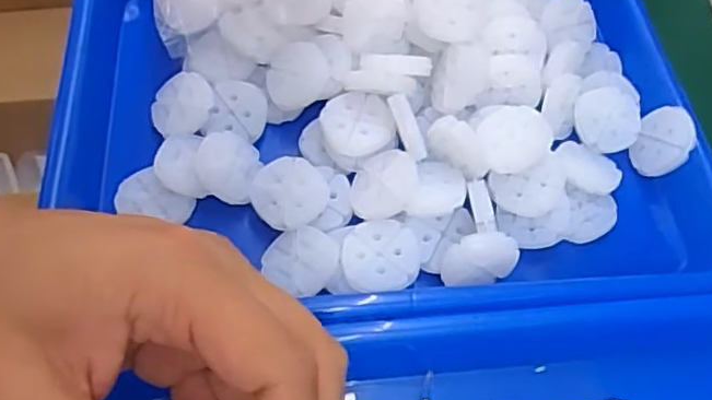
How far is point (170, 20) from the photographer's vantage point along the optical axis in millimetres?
350

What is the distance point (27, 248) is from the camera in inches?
7.45

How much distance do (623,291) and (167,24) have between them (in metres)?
0.26

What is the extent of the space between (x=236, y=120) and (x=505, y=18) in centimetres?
15.4

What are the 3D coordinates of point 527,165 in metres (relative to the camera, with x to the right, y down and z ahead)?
(0.085, -0.017, 0.323)

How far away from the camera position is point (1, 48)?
956 mm

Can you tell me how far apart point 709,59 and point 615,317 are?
27.0cm

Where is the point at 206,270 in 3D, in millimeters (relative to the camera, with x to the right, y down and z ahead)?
(-43, 20, 188)

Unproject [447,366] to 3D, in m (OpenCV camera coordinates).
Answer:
(0.042, 0.075, 0.295)

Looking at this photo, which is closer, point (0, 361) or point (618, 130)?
point (0, 361)

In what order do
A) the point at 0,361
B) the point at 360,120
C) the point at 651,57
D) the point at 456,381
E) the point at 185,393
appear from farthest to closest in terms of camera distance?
the point at 651,57
the point at 360,120
the point at 456,381
the point at 185,393
the point at 0,361

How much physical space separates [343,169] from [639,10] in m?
0.21

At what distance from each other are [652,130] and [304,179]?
19.0 centimetres

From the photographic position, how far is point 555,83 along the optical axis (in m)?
0.35

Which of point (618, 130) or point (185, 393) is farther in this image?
point (618, 130)

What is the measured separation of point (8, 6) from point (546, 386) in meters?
0.90

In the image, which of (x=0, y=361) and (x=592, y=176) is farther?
(x=592, y=176)

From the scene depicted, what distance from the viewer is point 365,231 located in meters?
0.31

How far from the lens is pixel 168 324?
0.601 feet

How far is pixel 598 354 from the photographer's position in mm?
299

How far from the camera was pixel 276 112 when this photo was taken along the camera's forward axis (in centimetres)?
35.7

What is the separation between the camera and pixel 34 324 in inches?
7.16

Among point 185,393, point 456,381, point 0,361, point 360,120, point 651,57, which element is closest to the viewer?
point 0,361
